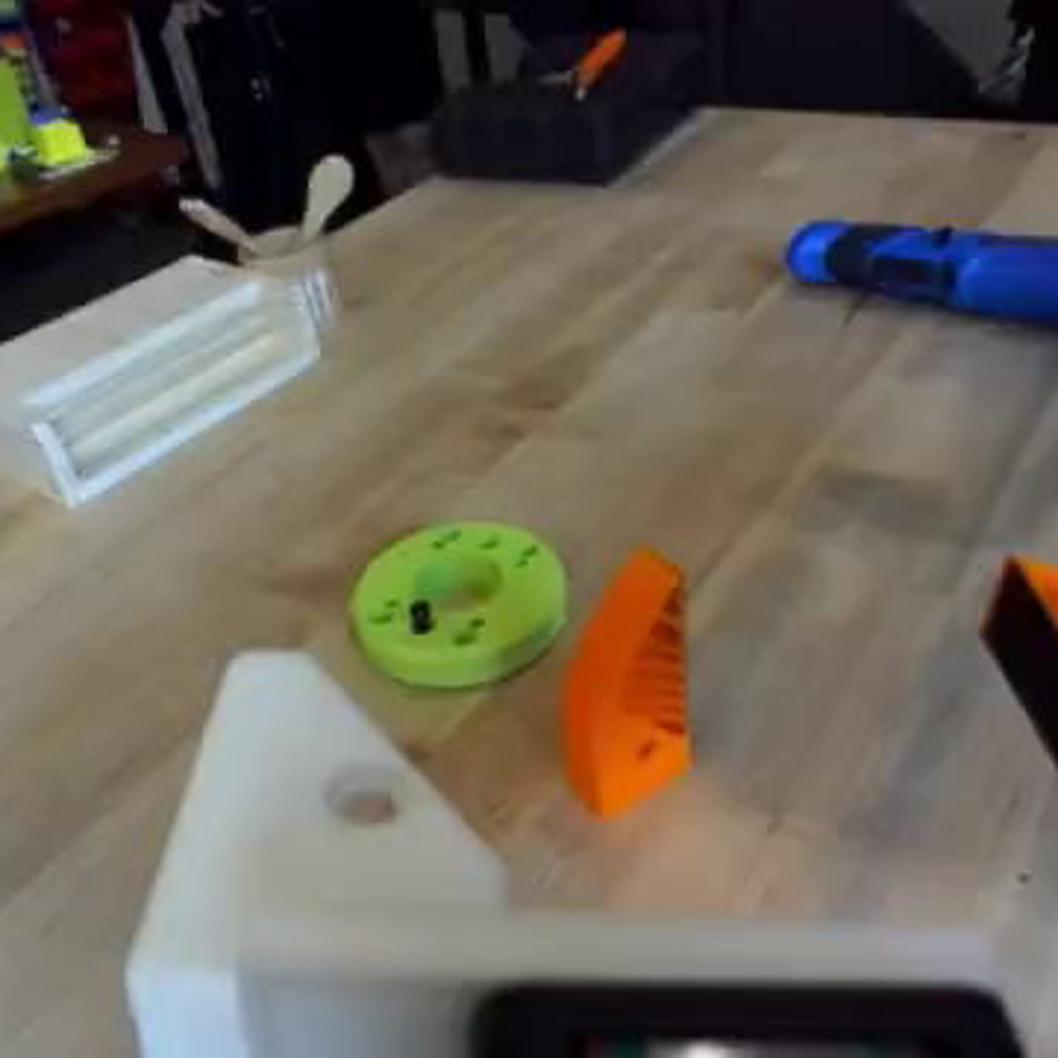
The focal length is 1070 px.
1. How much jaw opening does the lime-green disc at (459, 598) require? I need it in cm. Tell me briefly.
9.0 cm, roughly.
